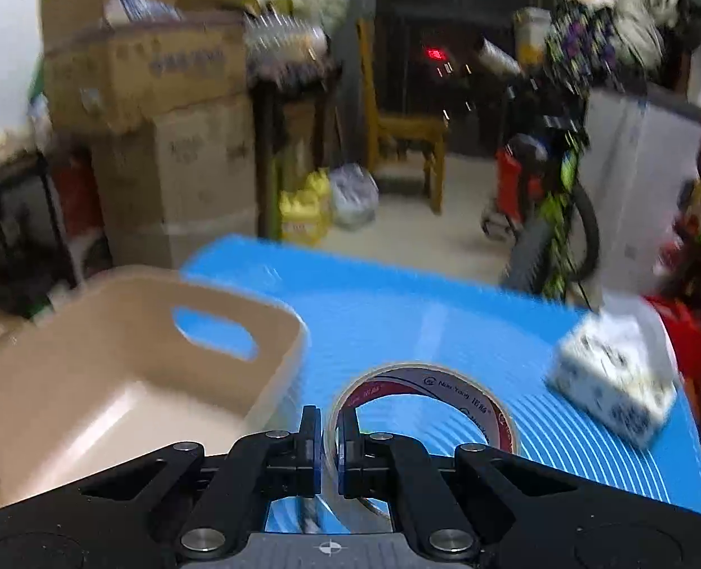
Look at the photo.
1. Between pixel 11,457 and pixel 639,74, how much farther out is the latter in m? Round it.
1.17 metres
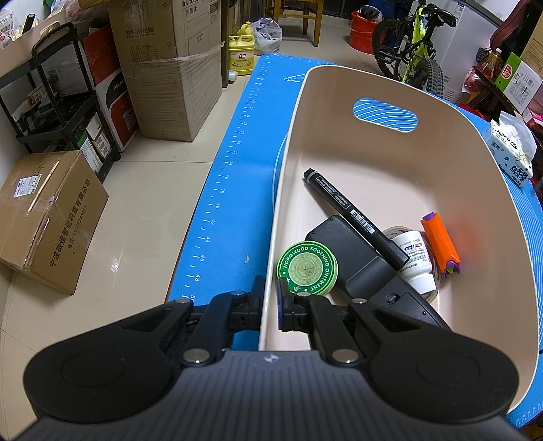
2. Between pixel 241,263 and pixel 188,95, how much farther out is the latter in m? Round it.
0.57 metres
